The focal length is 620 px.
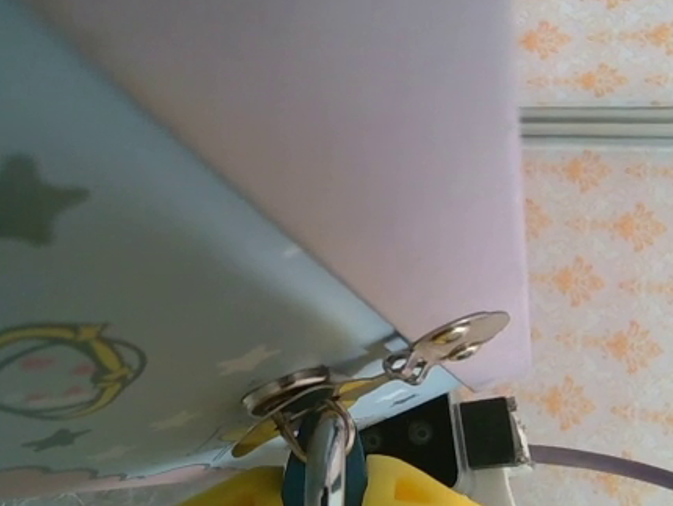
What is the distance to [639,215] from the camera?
72.8 centimetres

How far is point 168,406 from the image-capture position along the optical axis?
0.071 meters

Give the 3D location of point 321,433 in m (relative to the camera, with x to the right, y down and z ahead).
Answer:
(-0.002, 0.021, 0.071)

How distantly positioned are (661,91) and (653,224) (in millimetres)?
151

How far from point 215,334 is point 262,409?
0.020 m

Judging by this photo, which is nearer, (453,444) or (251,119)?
(251,119)

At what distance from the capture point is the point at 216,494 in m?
0.081

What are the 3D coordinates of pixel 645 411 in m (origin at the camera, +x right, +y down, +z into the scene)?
(0.326, 0.167, 0.652)

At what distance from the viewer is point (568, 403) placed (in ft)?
2.215

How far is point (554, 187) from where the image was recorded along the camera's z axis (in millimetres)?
769

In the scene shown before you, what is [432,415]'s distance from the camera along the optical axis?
211 millimetres

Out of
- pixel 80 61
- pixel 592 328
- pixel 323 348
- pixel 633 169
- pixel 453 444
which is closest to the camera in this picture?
pixel 80 61

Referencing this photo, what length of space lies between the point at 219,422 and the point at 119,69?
0.057 metres

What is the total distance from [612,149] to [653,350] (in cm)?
24.9

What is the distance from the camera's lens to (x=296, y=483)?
8.0cm

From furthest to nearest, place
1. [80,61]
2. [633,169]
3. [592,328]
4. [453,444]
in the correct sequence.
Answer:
[633,169] → [592,328] → [453,444] → [80,61]

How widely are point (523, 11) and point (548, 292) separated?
12.15 inches

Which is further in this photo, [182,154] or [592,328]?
[592,328]

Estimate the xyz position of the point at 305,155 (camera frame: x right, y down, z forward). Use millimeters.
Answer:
(-2, -7, 47)

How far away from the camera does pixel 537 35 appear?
2.194 ft

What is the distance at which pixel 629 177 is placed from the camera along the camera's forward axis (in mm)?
746

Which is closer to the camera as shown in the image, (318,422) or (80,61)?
(80,61)

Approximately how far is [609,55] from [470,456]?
0.600 m
